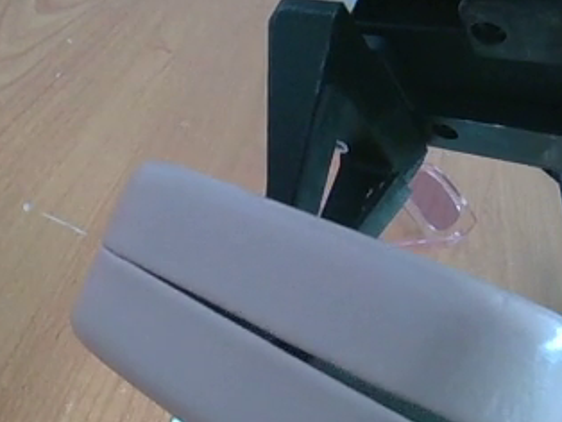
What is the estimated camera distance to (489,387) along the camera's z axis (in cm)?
7.8

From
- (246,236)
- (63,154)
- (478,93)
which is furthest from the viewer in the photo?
(63,154)

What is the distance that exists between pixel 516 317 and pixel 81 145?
1.058ft

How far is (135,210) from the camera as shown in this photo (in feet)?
0.325

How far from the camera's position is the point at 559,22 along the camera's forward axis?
0.463ft

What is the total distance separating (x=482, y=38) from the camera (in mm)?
157

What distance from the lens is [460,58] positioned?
0.598ft

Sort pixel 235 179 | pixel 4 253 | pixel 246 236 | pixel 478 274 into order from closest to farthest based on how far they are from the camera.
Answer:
pixel 246 236
pixel 4 253
pixel 235 179
pixel 478 274

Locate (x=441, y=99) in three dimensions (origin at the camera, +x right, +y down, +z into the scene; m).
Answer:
(0.043, -0.030, 0.195)

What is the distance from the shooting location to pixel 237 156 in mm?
456

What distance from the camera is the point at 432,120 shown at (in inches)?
7.83

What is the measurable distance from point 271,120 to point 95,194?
21.9 cm

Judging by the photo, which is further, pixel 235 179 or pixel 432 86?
pixel 235 179

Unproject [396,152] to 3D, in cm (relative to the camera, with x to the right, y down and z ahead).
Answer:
(3.1, -1.6, 19.7)

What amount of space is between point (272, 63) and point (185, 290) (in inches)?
3.24

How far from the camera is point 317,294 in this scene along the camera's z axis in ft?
0.274

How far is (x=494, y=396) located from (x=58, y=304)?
25.4 centimetres

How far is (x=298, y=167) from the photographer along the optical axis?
0.157 meters

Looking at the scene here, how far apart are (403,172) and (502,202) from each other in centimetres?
51.8

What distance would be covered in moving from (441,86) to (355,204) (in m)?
0.039

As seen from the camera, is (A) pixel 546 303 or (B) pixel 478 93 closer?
(B) pixel 478 93

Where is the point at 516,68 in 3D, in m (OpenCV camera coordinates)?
(0.056, -0.034, 0.177)

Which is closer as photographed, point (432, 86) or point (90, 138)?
point (432, 86)
